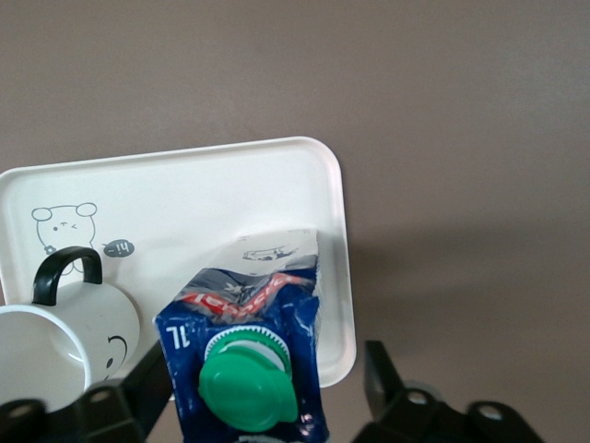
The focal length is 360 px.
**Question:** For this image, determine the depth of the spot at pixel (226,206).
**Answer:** About 309 millimetres.

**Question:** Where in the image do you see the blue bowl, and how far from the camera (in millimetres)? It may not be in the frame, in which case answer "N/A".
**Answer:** N/A

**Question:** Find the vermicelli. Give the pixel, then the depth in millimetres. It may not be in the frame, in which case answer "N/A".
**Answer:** N/A

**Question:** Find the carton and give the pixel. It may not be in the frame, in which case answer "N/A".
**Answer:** (249,351)

